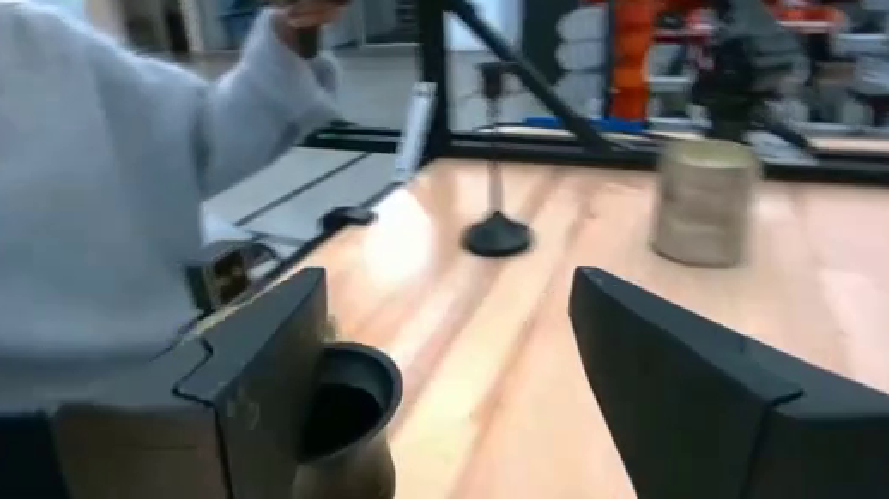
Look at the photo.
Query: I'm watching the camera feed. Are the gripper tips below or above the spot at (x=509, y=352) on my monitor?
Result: above
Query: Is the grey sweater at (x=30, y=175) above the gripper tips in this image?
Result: yes
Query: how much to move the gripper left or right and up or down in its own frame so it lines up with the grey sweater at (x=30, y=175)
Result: 0.273 meters left and 0.072 meters down
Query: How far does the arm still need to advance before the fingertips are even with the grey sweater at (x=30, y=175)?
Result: 0.282 meters
